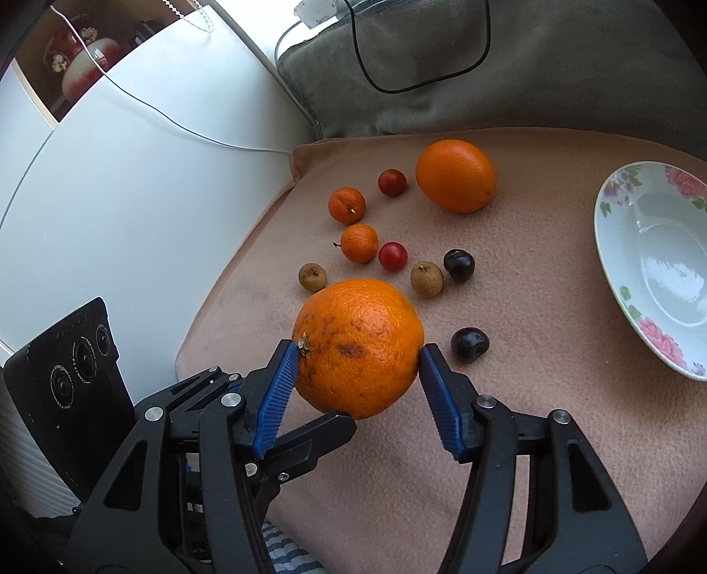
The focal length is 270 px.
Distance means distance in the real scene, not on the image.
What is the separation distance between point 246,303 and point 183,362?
15.8 cm

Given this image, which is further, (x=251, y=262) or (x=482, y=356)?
(x=251, y=262)

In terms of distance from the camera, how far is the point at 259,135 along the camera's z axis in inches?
14.91

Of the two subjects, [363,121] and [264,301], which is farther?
[363,121]

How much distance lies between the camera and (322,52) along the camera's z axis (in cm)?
27.3

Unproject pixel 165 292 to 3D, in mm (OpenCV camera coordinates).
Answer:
(-281, 20, 333)

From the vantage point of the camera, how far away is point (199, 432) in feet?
0.207

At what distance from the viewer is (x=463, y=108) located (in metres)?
0.236

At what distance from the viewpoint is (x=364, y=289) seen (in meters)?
0.124

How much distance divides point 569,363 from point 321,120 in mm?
457

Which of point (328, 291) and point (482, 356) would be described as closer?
point (328, 291)

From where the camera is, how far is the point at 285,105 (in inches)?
15.32

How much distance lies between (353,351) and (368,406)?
2.6cm

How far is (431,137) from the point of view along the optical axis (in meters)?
0.304

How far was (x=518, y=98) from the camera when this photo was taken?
0.602 ft

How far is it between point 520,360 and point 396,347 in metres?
0.092

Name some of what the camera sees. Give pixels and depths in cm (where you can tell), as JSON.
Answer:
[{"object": "floral white plate", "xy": [654, 265]}, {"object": "large blemished orange", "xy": [358, 340], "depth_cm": 10.7}]

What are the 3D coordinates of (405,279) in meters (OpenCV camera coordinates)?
(0.042, 0.000, 0.222)
